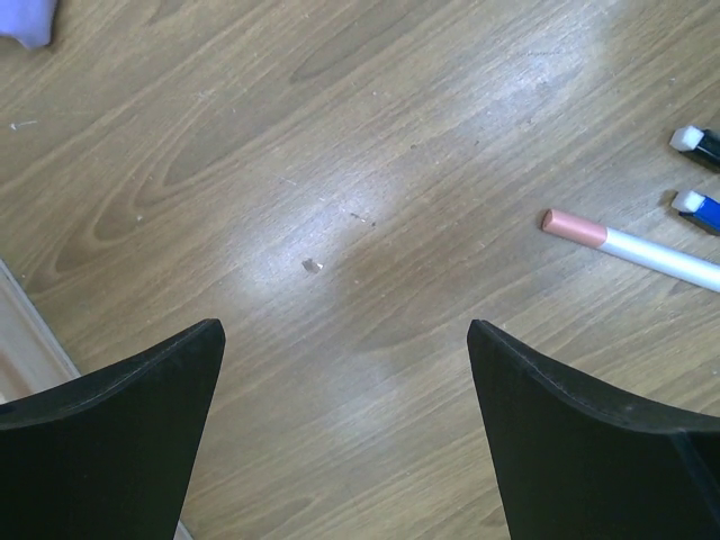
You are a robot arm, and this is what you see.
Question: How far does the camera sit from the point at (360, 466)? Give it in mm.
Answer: 274 mm.

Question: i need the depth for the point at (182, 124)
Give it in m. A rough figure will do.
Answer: 0.25 m.

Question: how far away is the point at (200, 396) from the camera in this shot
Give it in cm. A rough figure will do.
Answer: 13 cm.

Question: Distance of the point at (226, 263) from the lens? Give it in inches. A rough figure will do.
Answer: 10 in.

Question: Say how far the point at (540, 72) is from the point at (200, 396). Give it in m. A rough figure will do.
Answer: 0.22 m.

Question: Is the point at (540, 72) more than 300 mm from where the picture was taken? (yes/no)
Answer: No.

